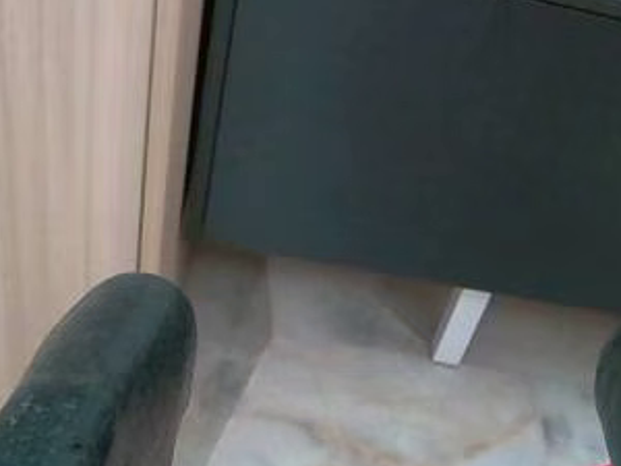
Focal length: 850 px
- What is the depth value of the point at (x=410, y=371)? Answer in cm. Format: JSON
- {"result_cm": 110.2}
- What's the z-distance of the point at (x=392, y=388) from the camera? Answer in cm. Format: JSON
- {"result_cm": 107.1}
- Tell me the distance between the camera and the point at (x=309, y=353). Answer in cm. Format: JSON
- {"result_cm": 109.2}
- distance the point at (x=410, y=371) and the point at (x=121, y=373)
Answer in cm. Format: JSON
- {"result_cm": 105.1}
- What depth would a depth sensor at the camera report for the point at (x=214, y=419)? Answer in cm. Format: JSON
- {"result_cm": 97.5}
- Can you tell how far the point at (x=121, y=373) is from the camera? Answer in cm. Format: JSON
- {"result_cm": 7.7}
